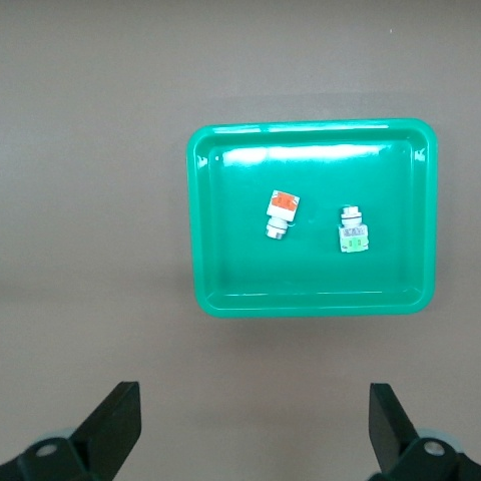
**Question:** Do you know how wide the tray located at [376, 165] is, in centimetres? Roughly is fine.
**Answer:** It's about 33cm across.

